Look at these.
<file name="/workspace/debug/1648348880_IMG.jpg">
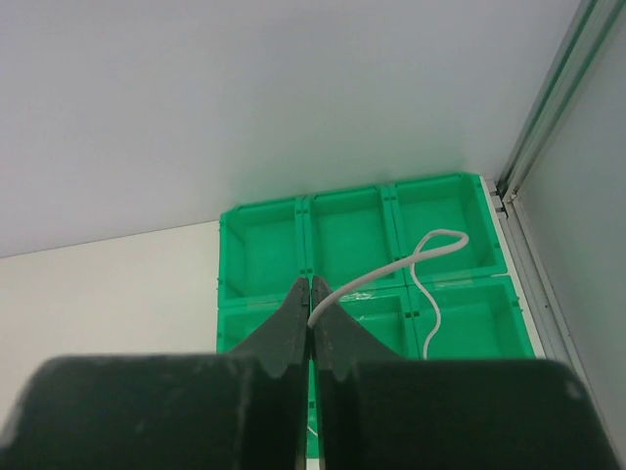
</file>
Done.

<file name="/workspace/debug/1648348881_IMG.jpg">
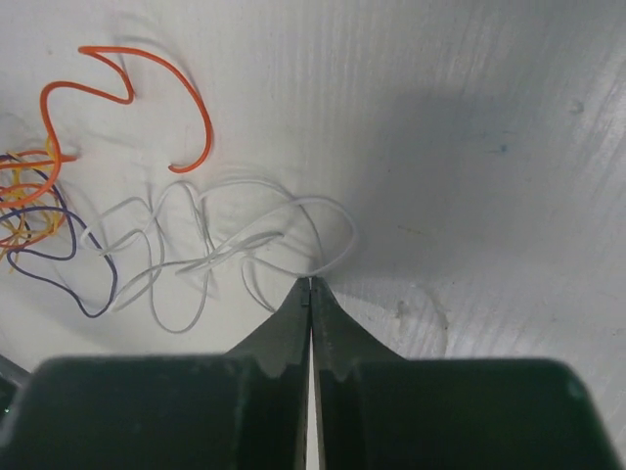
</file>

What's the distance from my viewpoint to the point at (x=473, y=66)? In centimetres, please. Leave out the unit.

9.8

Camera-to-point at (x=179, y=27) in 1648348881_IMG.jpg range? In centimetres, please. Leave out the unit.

13.1

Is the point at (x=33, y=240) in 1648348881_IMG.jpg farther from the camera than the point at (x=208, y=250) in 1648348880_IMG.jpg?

nope

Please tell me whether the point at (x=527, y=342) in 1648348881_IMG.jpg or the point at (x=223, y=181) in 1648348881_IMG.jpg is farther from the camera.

point at (x=223, y=181) in 1648348881_IMG.jpg

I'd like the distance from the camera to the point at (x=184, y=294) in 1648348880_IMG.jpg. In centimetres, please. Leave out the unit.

59.6

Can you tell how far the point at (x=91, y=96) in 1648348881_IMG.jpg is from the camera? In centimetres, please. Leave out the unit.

16.4

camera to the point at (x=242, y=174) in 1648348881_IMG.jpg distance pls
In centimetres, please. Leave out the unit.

14.7

